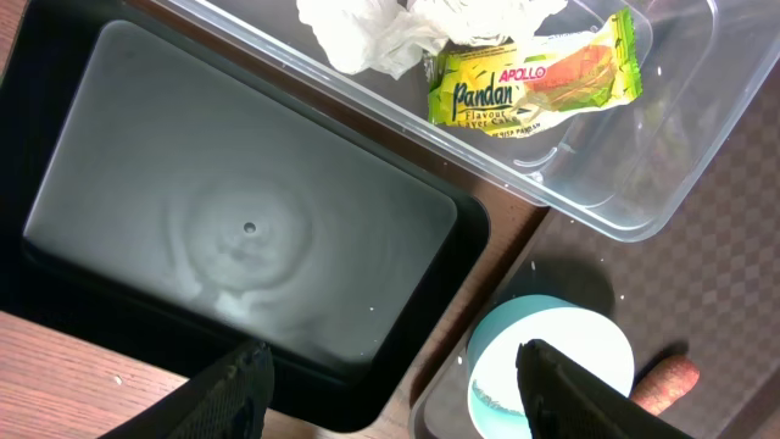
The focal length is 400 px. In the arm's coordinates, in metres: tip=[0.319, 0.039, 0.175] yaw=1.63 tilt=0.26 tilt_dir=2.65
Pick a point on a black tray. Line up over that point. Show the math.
Black tray: pixel (57, 296)
Where the gripper would land: (355, 206)
Gap right in the image ≈ -0.192 m
Gap up in the image ≈ -0.054 m
Image right, in the arm's axes = (cos(yaw), sin(yaw)) = (cos(1.63), sin(1.63)) = (-0.059, 0.998)
Image up, in the arm's axes = (-sin(yaw), cos(yaw)) = (-0.998, -0.059)
Move = gap right × image right + gap up × image up = -0.192 × (-0.059, 0.998) + (-0.054) × (-0.998, -0.059) = (0.065, -0.188) m
New position = tip + move = (0.319, 0.039) + (0.065, -0.188) = (0.384, -0.149) m
Length of the move = √(0.065² + (-0.188)²) = 0.199 m
Already lined up (within 0.02 m)? 0.199 ≥ 0.02, so no
